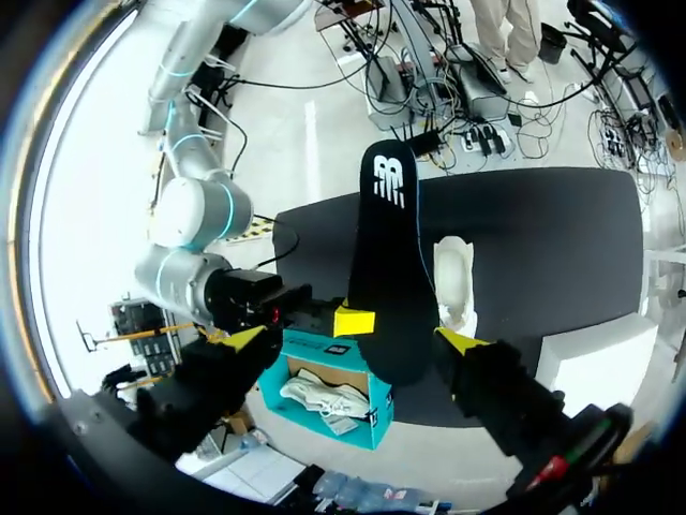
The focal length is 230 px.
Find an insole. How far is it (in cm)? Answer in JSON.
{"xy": [389, 284], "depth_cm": 20.7}
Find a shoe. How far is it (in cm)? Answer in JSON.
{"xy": [341, 401], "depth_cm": 56.1}
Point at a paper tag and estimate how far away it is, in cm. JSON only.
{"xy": [339, 424], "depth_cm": 54.8}
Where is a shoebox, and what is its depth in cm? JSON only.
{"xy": [332, 358], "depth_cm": 49.3}
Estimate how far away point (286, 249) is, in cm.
72.4
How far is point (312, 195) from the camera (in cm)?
162.9
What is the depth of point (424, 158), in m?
1.10
